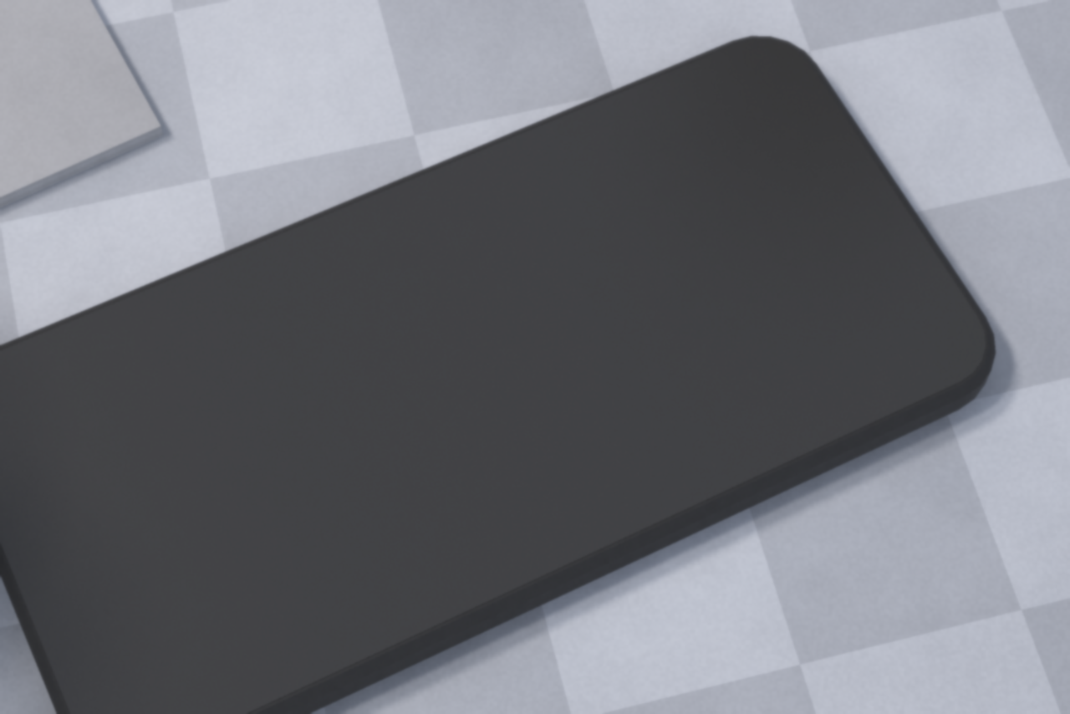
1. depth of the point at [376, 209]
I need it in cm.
35.0 cm, roughly.
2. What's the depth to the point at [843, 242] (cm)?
The camera is 34.8 cm from the point at [843, 242].
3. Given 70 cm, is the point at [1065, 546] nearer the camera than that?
Yes
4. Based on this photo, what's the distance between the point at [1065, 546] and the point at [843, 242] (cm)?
roughly 6.0 cm
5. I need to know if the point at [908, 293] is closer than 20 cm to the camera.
No
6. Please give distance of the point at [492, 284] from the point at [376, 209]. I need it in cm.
Straight line: 2.4 cm.
